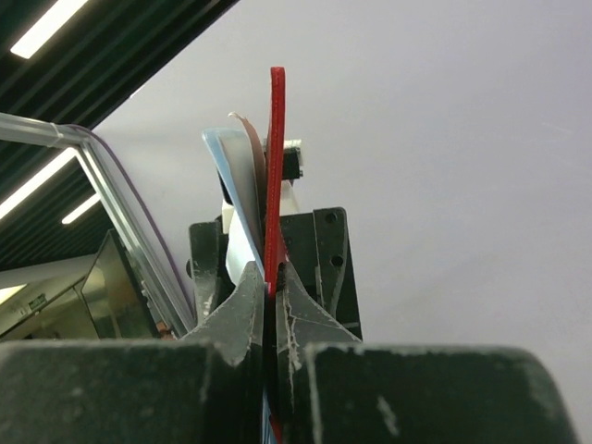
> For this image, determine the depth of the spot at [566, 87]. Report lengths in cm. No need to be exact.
57 centimetres
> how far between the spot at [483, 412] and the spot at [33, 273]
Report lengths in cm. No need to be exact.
497 centimetres
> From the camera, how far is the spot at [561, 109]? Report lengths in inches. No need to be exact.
23 inches
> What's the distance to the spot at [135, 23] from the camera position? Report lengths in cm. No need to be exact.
210 centimetres
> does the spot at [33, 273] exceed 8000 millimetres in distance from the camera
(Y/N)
N
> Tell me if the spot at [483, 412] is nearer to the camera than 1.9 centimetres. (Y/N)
N
